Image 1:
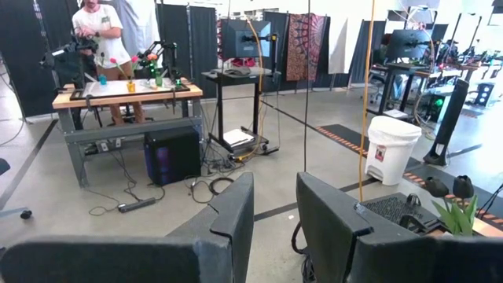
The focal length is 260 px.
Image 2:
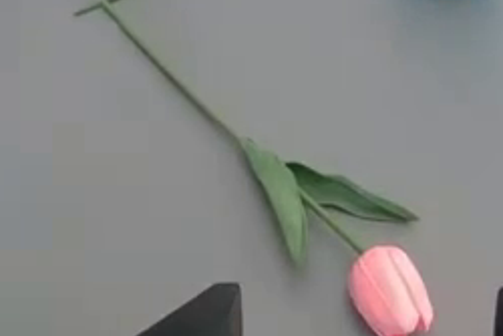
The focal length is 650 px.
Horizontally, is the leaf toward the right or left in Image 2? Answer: right
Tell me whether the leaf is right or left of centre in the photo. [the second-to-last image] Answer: right
